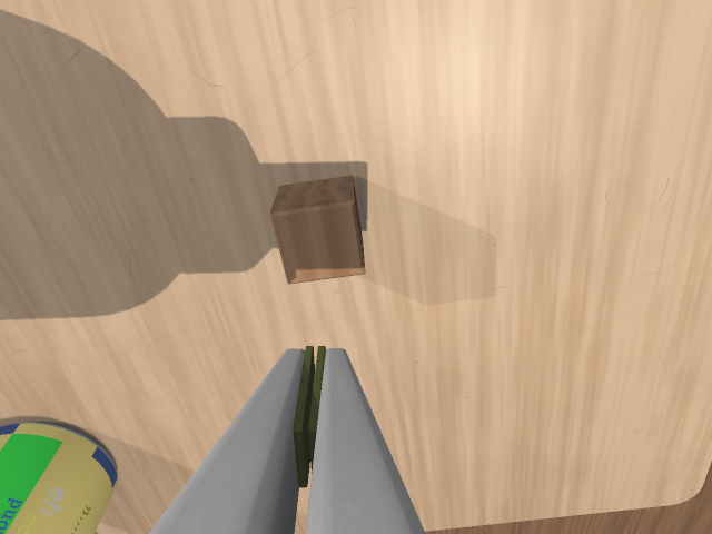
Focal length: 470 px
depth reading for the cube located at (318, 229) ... 150 mm
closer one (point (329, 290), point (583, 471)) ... Point (329, 290)
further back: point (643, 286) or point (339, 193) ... Point (643, 286)
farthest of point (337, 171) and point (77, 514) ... Point (77, 514)
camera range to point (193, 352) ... 207 mm
